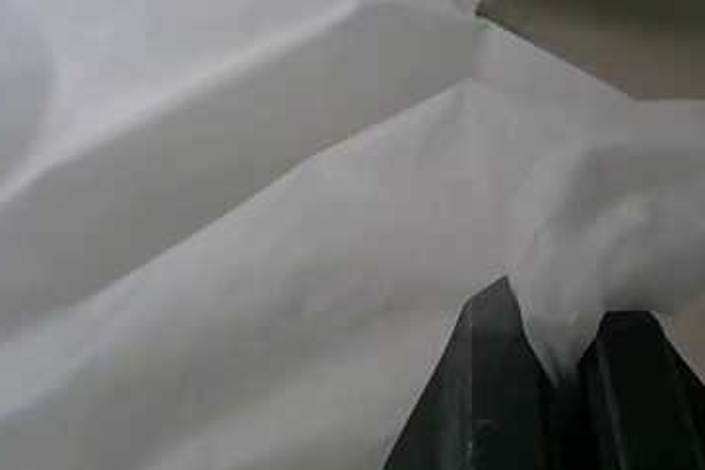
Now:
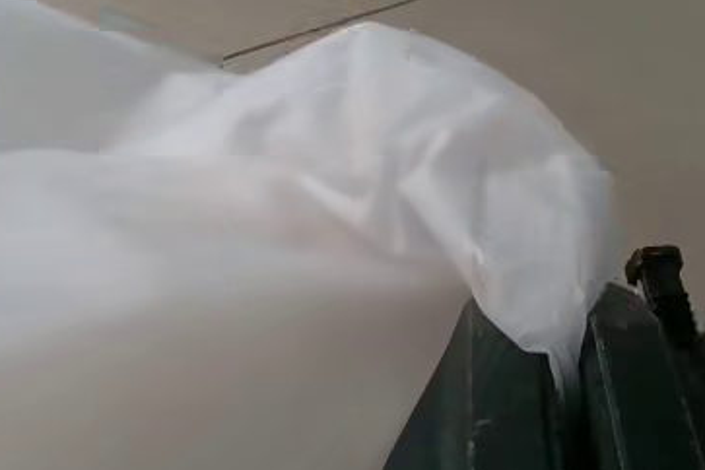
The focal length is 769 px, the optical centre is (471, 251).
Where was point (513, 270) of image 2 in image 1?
moved
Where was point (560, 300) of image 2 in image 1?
moved
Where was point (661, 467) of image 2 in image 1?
on the gripper
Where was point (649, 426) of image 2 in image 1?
on the gripper
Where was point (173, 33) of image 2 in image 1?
hidden
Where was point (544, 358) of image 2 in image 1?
on the gripper
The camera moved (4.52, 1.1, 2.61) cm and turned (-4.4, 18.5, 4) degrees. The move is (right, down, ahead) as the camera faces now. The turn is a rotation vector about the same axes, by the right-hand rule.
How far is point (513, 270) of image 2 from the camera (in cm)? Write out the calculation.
Same point in image 1: it moved, so can't triangulate
Depth: about 7.7 cm
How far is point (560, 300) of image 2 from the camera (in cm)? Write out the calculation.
Same point in image 1: it moved, so can't triangulate
Depth: about 7.5 cm
